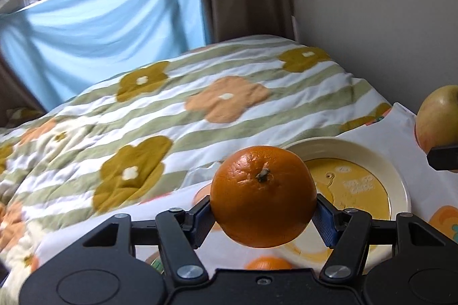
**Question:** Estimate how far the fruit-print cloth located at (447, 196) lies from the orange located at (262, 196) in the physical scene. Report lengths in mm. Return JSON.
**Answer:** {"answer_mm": 331}

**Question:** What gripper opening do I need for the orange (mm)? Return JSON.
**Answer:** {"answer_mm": 53}

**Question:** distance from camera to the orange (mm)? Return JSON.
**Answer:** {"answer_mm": 112}

